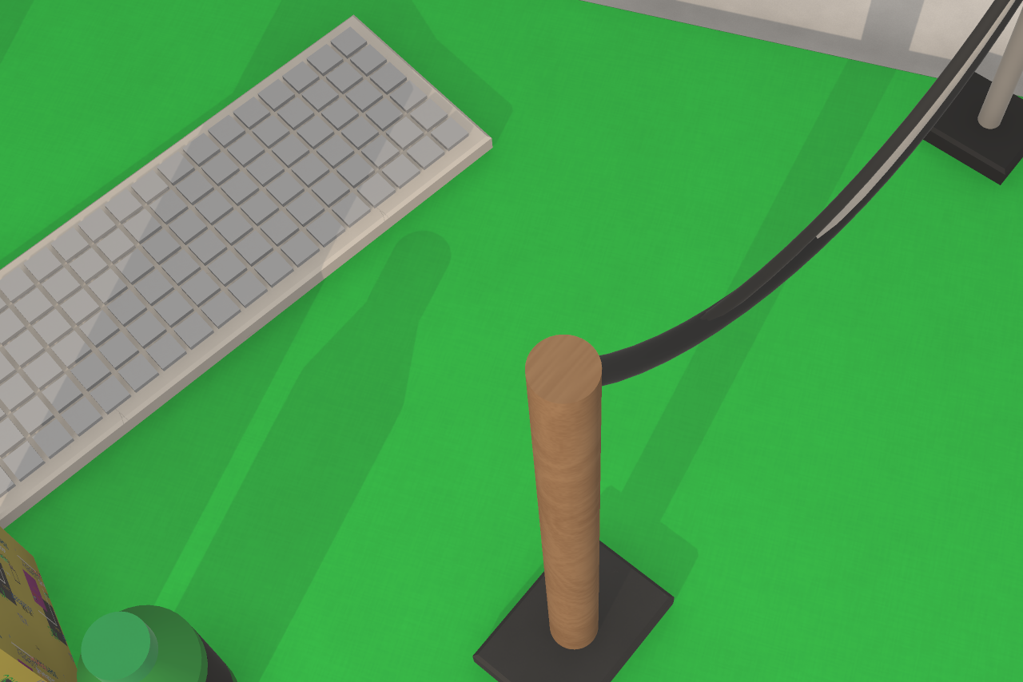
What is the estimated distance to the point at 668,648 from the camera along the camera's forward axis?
726 mm

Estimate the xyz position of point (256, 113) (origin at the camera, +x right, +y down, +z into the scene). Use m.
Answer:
(-0.154, -0.137, 0.867)

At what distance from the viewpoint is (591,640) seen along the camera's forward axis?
71.2cm

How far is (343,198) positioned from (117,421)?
18.1 cm

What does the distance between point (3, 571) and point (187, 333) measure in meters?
0.18

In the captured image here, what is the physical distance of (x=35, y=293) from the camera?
2.685 feet

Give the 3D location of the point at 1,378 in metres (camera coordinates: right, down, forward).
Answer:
(-0.281, 0.021, 0.795)

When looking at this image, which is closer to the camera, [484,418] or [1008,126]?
[484,418]

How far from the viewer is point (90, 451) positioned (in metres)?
0.78

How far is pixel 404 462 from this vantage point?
2.555 ft

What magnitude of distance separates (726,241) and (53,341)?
15.13 inches

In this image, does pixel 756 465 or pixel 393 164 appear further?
pixel 393 164

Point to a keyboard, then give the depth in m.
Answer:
(211, 248), 0.826 m

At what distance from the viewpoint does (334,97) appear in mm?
870

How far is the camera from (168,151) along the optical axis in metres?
0.86

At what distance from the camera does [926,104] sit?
664 mm

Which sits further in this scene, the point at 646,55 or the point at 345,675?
the point at 646,55

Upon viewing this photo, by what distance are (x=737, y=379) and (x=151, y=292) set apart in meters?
0.33
